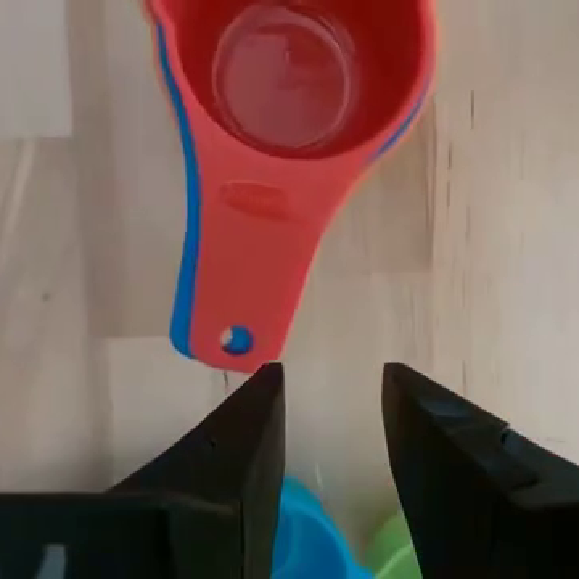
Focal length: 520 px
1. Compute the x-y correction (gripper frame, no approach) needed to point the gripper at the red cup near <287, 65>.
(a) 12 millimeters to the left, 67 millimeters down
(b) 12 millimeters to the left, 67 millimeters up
b
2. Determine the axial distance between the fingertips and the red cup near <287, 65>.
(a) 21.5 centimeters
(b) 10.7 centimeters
b
